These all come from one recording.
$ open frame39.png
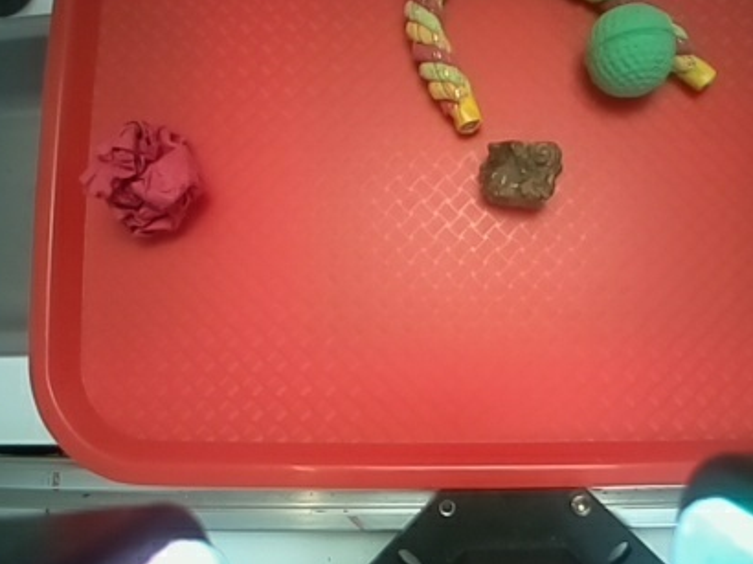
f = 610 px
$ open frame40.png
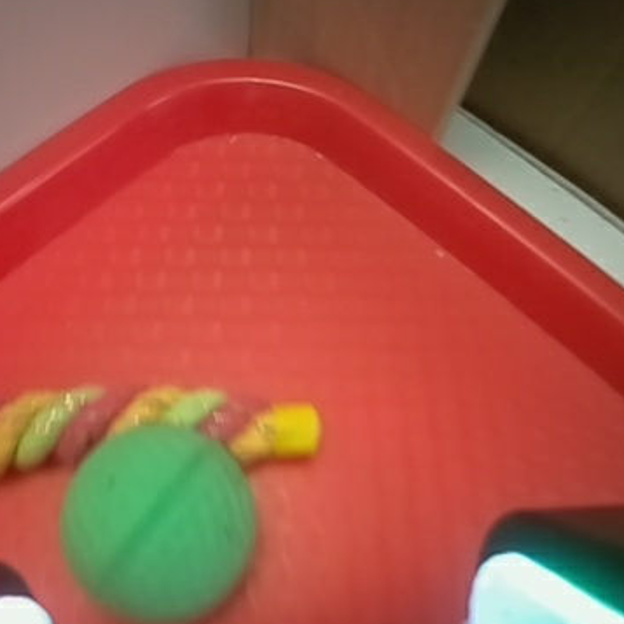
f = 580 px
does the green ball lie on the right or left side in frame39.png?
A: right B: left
A: right

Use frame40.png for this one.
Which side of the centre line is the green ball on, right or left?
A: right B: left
B: left

